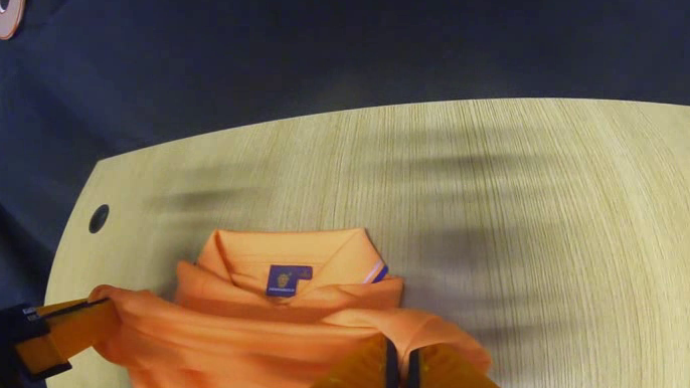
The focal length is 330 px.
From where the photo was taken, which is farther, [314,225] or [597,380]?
[314,225]

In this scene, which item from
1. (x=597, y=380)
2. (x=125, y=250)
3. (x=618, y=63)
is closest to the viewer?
(x=597, y=380)

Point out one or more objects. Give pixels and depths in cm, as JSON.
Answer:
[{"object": "collar", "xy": [289, 255], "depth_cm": 28.1}]

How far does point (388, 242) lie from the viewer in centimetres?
26.6

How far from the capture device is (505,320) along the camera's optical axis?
0.194 meters

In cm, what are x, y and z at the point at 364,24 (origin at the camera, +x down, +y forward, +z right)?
(-17.9, 26.2, 1.2)

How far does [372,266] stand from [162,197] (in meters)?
0.327

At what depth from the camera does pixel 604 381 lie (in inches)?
5.25

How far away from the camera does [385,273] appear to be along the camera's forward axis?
0.812 feet

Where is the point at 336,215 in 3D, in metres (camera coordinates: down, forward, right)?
(0.023, 0.300, -0.008)

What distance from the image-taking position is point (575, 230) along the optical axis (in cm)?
21.6

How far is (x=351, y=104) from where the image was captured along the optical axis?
37.5 centimetres

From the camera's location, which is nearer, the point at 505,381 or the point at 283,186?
the point at 505,381

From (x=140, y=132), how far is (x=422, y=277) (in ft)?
1.737

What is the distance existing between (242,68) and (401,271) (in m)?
0.299

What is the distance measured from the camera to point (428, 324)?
0.453 ft

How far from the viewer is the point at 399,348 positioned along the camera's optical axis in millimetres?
126

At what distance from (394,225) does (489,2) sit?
9.48 inches
